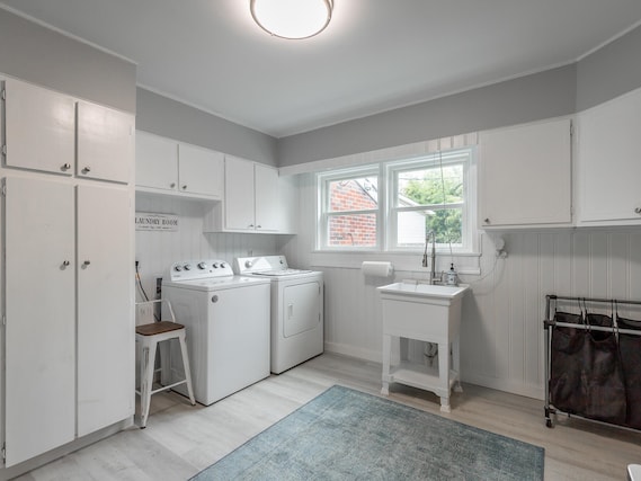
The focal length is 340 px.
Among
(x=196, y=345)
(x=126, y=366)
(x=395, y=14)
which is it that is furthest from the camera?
(x=196, y=345)

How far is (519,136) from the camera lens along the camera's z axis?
2500mm

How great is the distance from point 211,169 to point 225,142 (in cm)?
38

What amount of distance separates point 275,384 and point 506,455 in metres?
1.78

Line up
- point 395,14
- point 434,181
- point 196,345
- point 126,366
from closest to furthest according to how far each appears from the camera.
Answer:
1. point 395,14
2. point 126,366
3. point 196,345
4. point 434,181

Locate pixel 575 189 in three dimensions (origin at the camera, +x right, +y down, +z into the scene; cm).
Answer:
(173, -34, 231)

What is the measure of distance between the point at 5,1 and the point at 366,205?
307cm

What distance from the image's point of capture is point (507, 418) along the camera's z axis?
2390 mm

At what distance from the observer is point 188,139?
298 cm

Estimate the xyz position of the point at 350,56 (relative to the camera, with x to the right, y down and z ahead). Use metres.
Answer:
(0.21, -1.26, 2.30)

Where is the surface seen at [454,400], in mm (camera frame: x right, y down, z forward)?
(1058, 1265, 2669)

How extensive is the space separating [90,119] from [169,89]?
89 cm

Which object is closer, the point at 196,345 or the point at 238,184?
the point at 196,345

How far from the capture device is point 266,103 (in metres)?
3.05

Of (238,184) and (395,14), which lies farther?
(238,184)

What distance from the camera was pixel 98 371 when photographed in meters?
2.08

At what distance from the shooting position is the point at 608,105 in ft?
6.91

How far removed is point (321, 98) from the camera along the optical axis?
2973 millimetres

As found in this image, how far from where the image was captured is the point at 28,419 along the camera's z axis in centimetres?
180

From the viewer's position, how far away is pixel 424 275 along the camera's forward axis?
126 inches

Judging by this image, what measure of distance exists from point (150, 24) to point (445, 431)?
3.12 m

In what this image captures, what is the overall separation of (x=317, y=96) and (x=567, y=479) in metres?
3.07

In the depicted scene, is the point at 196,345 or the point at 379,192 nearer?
the point at 196,345
